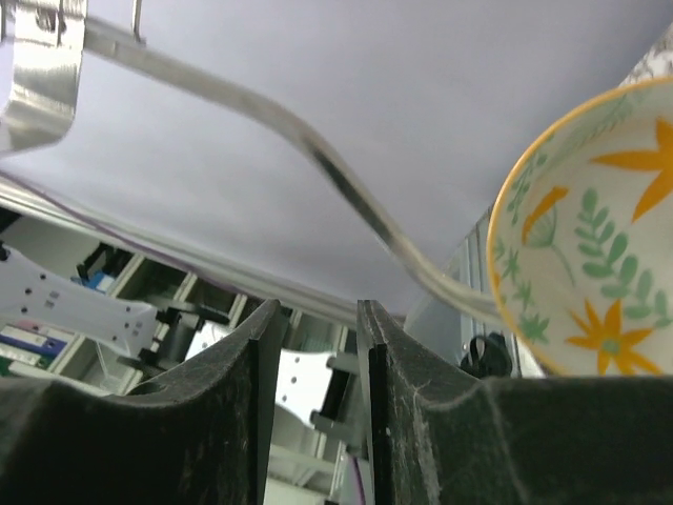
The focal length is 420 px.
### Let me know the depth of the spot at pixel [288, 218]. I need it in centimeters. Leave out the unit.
61.2

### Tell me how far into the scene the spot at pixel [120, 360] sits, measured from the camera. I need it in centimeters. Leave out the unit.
47.4

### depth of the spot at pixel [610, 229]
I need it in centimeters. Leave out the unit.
19.0

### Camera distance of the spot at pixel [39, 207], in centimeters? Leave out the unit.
66.5

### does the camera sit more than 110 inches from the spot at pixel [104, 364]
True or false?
False.

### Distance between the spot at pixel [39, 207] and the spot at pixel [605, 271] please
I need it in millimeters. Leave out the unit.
777

